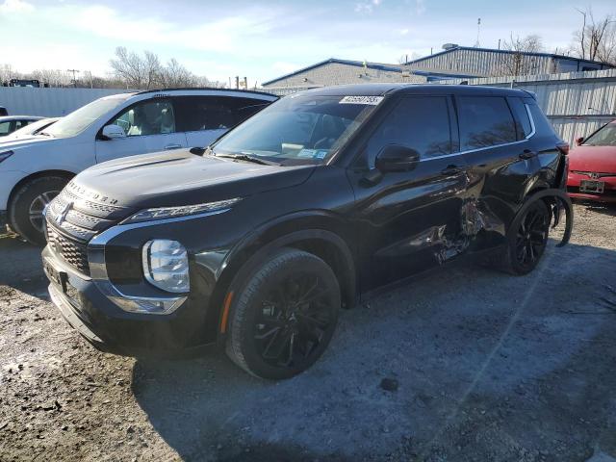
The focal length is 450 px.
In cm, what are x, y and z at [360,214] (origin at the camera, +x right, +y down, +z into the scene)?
(36, -11, 306)

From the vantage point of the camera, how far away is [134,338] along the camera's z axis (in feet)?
7.94

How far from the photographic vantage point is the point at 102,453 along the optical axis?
236 cm

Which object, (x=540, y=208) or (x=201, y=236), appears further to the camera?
(x=540, y=208)

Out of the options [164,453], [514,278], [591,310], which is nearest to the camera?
[164,453]

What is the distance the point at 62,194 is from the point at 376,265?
224cm

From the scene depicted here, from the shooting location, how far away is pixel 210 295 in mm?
2477

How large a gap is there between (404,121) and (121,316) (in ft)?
7.90

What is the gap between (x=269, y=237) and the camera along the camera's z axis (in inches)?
105

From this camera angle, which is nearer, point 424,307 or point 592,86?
point 424,307

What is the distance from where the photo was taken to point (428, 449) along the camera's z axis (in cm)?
240

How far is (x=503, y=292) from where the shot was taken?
4.50 metres

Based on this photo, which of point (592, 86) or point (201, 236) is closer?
point (201, 236)

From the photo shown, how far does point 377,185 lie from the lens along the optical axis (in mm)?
3146

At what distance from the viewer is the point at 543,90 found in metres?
13.3

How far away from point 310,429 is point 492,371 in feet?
4.57

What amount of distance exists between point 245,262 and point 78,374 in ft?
4.86

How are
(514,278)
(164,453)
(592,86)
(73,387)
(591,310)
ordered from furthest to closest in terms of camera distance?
(592,86) > (514,278) > (591,310) > (73,387) > (164,453)

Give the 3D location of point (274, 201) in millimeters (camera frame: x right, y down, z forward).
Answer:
(-197, -175, 2689)

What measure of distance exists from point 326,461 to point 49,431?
1.55 m

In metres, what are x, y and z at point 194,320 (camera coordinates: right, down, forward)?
(-0.62, 0.48, 2.46)

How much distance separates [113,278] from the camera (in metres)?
2.40

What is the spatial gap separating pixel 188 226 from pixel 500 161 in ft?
9.90
